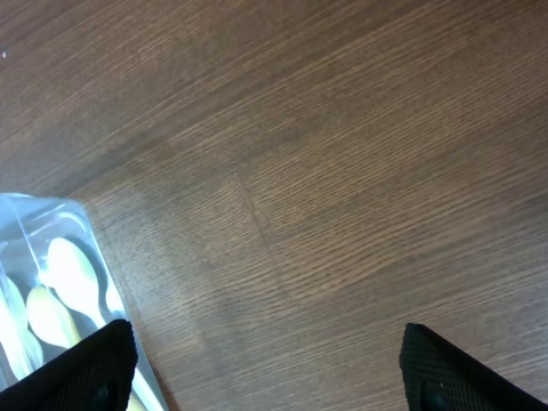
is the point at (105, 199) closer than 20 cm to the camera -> No
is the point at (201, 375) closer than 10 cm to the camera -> No
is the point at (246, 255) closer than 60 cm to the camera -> Yes
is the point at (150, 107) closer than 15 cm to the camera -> No
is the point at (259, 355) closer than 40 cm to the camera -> Yes
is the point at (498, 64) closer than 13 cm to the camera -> No
